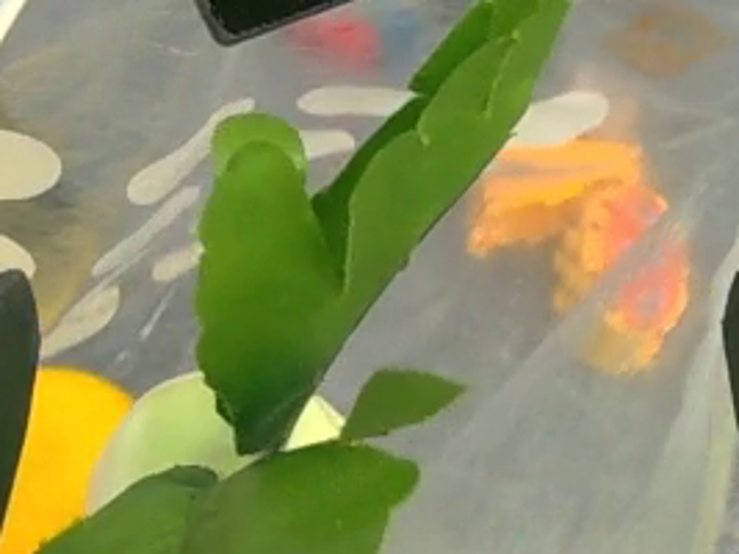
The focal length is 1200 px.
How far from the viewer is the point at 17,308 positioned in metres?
0.143

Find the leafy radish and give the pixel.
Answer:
(422, 109)

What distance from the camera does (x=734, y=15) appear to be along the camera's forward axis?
18.1cm

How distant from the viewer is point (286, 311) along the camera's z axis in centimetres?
14.5

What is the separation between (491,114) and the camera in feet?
0.477

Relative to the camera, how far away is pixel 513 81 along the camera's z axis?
14.6 cm
